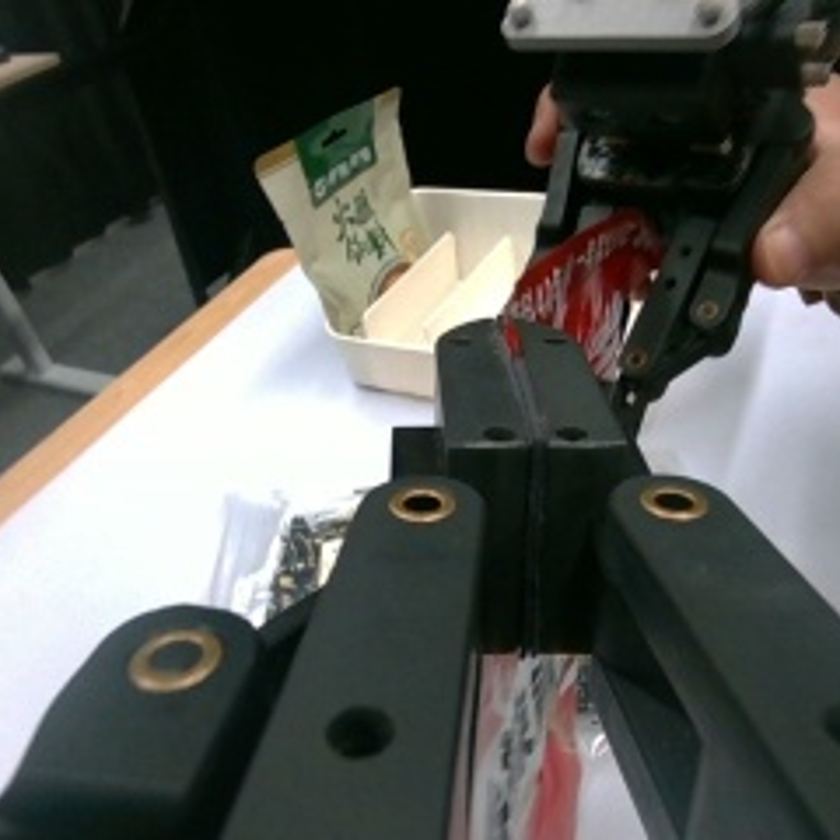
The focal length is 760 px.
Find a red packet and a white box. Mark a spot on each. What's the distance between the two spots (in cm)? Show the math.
Red packet: at (579, 288), depth ≈ 18.8 cm
White box: at (453, 288), depth ≈ 59.4 cm
Offset across the image ≈ 7.7 cm
Depth offset = 59.4 − 18.8 = 40.6 cm
Total distance = √(offset across the image² + depth offset²) = √(7.7² + 40.6²) = 41.3 cm
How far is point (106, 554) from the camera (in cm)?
45.8
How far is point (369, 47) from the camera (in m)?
1.265
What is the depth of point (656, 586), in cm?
6.8
